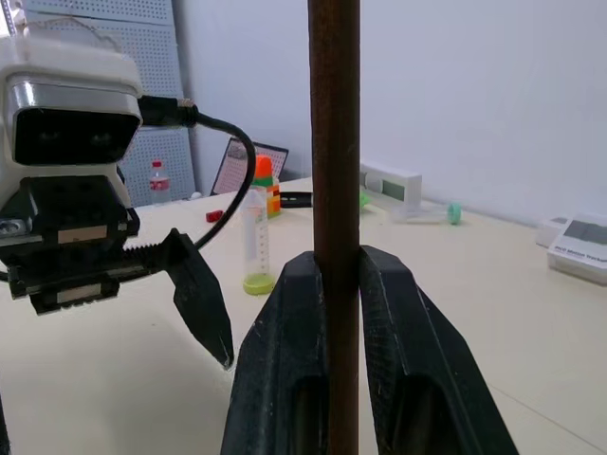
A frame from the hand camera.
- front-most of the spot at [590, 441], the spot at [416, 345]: spot at [416, 345]
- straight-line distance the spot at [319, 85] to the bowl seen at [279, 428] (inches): Can't see any bowl
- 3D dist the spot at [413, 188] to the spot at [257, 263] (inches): 14.1
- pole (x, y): [333, 141]
